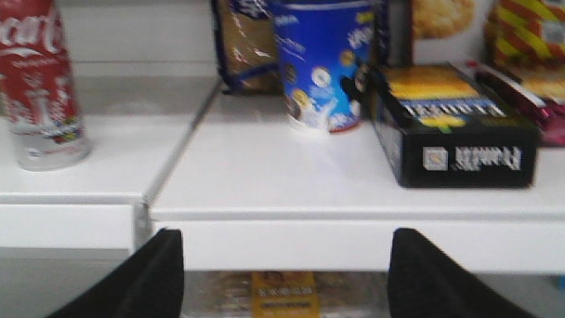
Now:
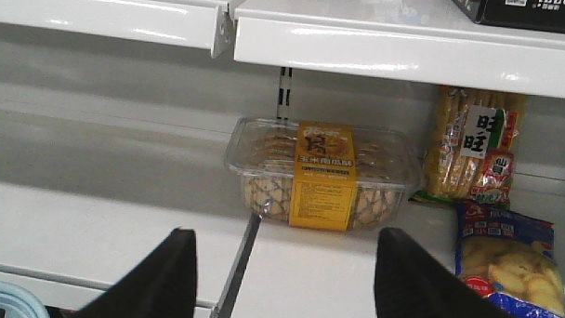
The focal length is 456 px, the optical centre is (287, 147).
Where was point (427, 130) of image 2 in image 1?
hidden
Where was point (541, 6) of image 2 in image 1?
[461, 166]
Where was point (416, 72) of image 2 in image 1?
[345, 259]
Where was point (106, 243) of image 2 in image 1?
out of view
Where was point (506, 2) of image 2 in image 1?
[426, 167]
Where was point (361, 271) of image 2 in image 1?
out of view
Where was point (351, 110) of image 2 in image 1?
hidden
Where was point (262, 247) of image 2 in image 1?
out of view
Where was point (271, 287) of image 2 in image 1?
out of view
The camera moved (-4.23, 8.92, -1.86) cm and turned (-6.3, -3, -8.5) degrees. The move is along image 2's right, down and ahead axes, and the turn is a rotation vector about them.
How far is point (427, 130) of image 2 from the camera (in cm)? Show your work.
Same point in image 1: hidden, so can't triangulate
Depth by eye ≈ 70.6 cm
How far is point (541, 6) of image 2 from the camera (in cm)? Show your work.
Same point in image 1: (461, 166)
Lens distortion: small
Corrected for the turn = (461, 166) rotated by (6.3, 3, 8.5) degrees = (487, 144)
Parallax in y = 144 - 6 = 138 px
Pixels from centre = 144 - 147 = -3 px
Depth = (focal length × move down - pixels from centre × move ahead) / parallax = (456 × 8.92 - (-3) × (-1.86)) / 138 = (4067.52 - 5.58) / 138 = 4061.94 / 138 = 29.4 cm
